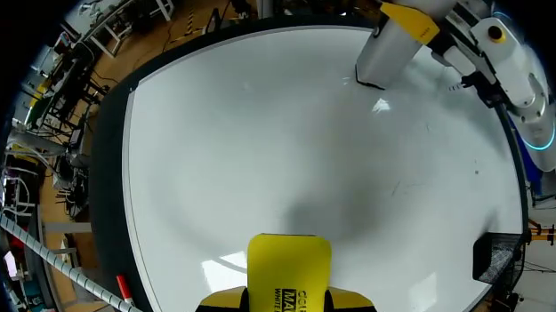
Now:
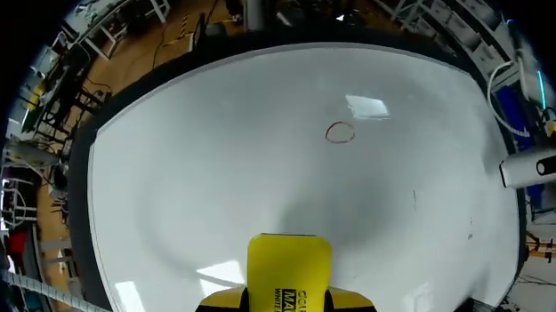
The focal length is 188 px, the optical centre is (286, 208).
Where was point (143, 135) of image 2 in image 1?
[200, 74]
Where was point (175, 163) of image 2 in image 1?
[238, 89]
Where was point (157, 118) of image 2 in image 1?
[215, 63]
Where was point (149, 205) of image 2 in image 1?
[206, 122]
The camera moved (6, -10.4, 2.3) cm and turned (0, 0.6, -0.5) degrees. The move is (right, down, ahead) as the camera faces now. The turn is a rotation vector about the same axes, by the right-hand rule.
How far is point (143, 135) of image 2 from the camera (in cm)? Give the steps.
In image 1: (200, 74)
Lens distortion: too large to triangulate
Depth ≈ 18.0 cm
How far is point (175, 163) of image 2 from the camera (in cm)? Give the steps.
In image 1: (238, 89)
Lens distortion: too large to triangulate
Depth ≈ 17.8 cm
